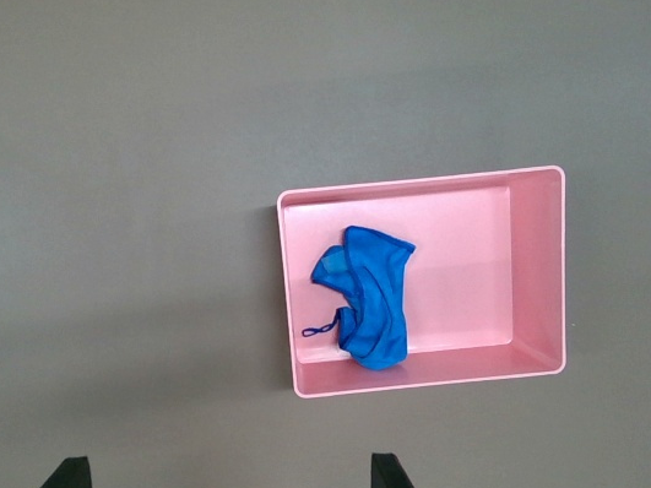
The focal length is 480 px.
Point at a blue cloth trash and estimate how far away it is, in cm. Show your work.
Pixel: (364, 270)
Opposite edges: (353, 356), (371, 229)
Apparent size = √((371 − 353)² + (356 − 229)²) = 128 px
Physical size ≈ 16.6 cm
Distance from the camera = focal length × physical size / apparent size = 480 × 16.6 / 128 = 62.3 cm
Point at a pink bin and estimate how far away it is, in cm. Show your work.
Pixel: (484, 280)
Opposite edges: (286, 295), (563, 269)
Apparent size = √((563 − 286)² + (295 − 269)²) = 278 px
Physical size ≈ 33.3 cm
Distance from the camera = focal length × physical size / apparent size = 480 × 33.3 / 278 = 57.5 cm
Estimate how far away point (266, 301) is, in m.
0.645
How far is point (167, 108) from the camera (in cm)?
60.6
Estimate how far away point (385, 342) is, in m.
0.604
